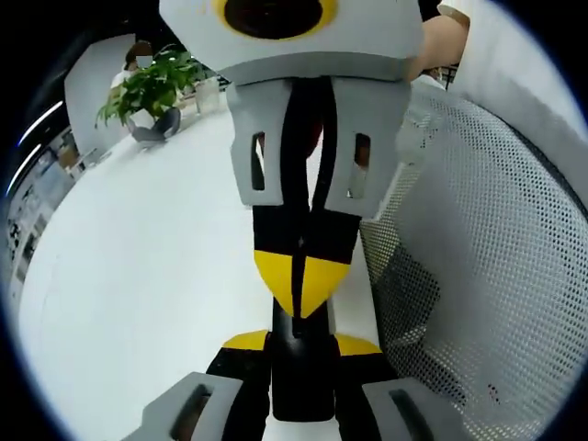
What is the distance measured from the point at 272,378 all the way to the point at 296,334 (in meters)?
0.03

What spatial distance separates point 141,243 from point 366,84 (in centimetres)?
26.5

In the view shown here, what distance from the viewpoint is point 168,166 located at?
29.8 centimetres

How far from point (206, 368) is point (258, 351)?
0.241 feet

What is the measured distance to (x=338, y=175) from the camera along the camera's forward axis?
0.258 ft

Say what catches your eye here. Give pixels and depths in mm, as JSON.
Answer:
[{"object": "white table", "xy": [138, 277], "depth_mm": 151}, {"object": "black remote", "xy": [299, 386], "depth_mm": 88}]

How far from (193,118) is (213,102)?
94 millimetres

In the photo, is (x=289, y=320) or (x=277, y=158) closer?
(x=277, y=158)

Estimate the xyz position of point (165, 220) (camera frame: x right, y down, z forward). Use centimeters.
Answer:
(-17.8, -2.1, 20.5)

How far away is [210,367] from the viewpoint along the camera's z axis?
61mm

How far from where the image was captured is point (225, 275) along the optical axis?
16.1 centimetres

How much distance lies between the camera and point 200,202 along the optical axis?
0.731 ft

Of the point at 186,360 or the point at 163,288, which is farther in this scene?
the point at 163,288

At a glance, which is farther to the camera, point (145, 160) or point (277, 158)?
point (145, 160)

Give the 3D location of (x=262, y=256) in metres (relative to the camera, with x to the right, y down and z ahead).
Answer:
(-0.022, 0.011, 0.102)

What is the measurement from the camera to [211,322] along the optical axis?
13.3 centimetres

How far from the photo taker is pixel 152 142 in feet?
1.20

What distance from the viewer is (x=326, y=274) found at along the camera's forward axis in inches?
3.83
